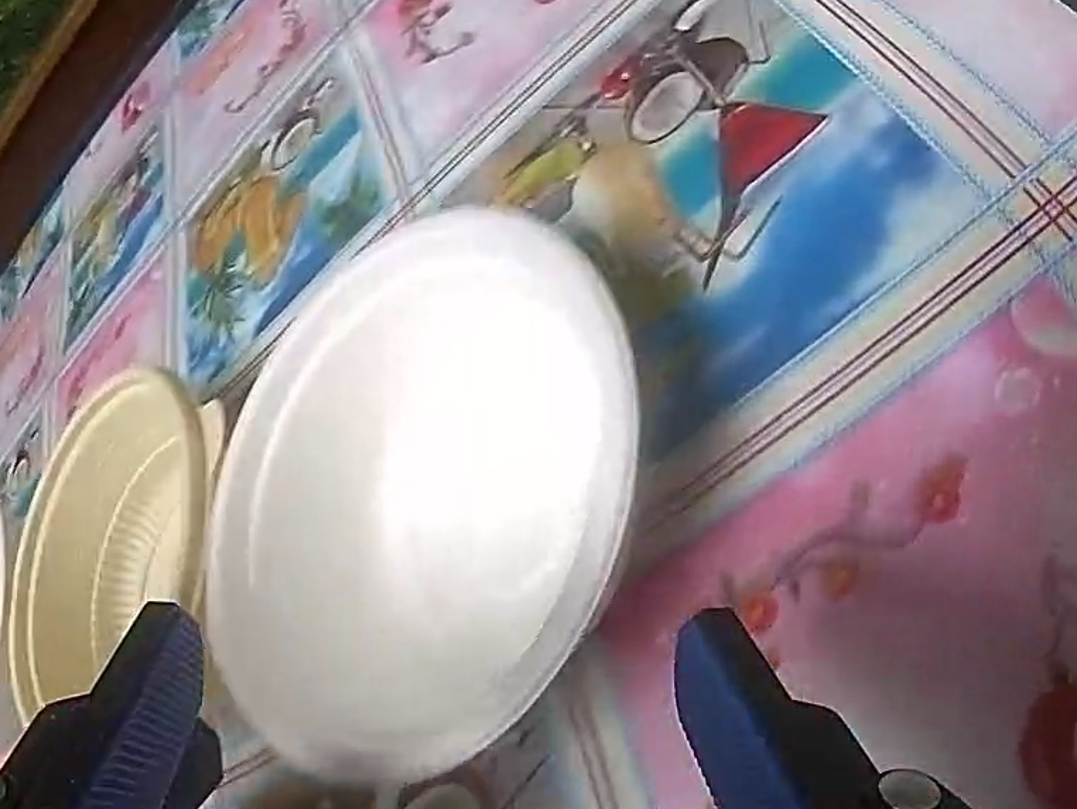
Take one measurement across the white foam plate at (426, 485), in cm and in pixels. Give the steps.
True size ≈ 12.5 cm
Edges: (326, 779), (526, 217)
Size in the image = √((526 − 326)² + (779 − 217)²) = 597 px
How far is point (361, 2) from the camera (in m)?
0.387
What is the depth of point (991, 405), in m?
0.137
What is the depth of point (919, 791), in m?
0.071
